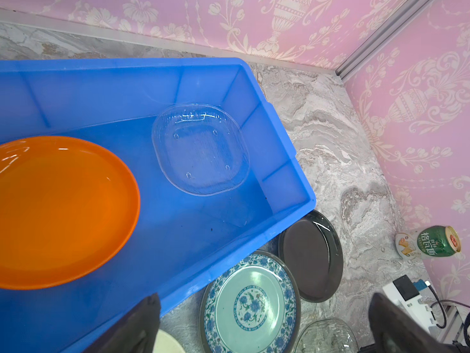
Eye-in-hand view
- grip width for the green can: 5.9 cm
- farther of the green can and the orange plate at [49, 196]: the green can
